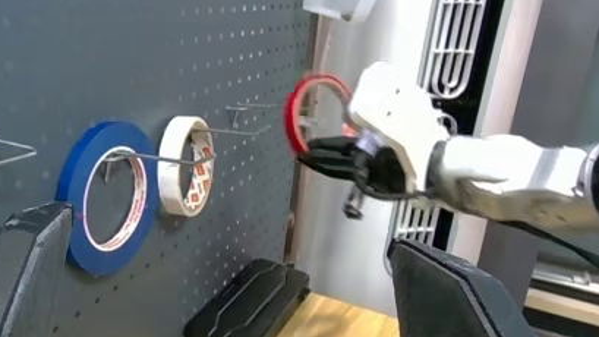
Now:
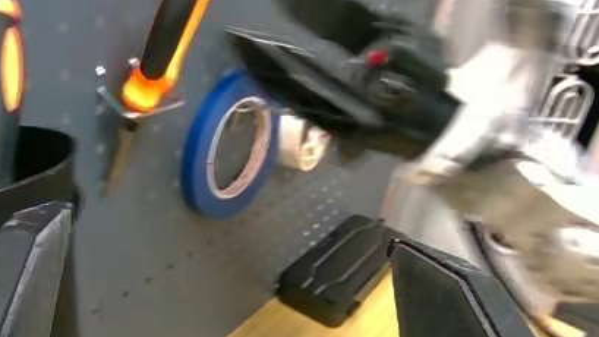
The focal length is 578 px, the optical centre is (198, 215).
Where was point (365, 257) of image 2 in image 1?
[268, 299]
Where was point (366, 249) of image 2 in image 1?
[269, 292]
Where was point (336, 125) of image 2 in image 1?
moved
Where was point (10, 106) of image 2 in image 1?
out of view
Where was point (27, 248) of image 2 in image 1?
on the gripper
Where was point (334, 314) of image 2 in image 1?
out of view
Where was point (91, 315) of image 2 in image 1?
out of view
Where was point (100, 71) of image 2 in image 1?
out of view
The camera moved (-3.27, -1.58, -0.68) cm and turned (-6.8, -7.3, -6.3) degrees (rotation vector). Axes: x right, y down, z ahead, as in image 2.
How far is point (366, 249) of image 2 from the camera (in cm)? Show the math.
In image 1: (269, 292)
Lens distortion: small
Without the rotation = (269, 292) rotated by (6.8, 7.3, 6.3) degrees = (339, 235)
Parallax in x = 339 - 366 = -27 px
Pixels from centre = 339 - 198 = 141 px
Depth = (focal length * move right - pixels from centre * move ahead) / parallax = (578 * (-3.27) - 141 * (-0.68)) / (-27) = (-1890.06 - (-95.88)) / (-27) = -1794.18 / (-27) = 66.5 cm
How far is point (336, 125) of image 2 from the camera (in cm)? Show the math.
In image 1: it moved, so can't triangulate
Depth by eye: about 31.5 cm
